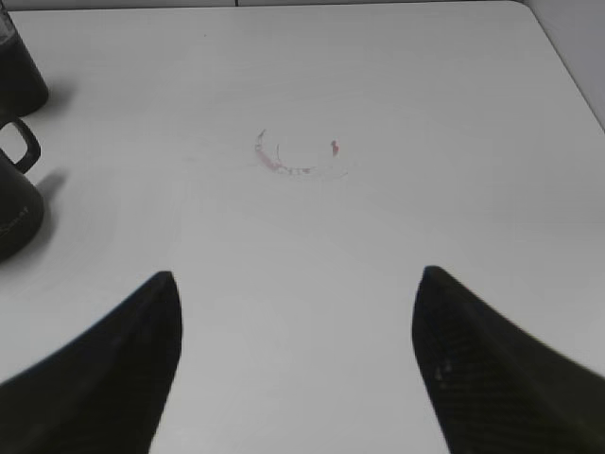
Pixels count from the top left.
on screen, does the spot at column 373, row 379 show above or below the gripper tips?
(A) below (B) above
(A)
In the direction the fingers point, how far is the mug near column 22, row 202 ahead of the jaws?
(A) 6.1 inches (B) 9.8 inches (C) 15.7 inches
(B)
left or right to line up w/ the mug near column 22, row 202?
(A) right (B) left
(B)
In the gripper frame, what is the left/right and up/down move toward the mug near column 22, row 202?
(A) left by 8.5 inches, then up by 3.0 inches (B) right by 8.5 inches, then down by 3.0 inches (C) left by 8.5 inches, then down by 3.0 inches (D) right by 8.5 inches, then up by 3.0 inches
(C)
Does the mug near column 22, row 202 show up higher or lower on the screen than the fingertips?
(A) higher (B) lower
(A)
